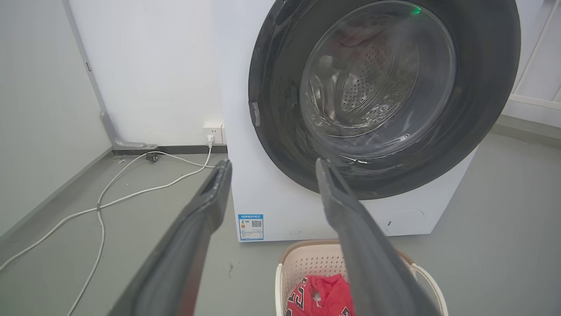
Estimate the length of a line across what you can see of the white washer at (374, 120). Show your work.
Actual span ≈ 54.0 cm
Edge pixels: (225, 120), (494, 120)
Span in pixels = 494 - 225 = 269 px
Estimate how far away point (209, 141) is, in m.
1.146
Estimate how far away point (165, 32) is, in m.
0.876
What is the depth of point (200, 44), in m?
0.904
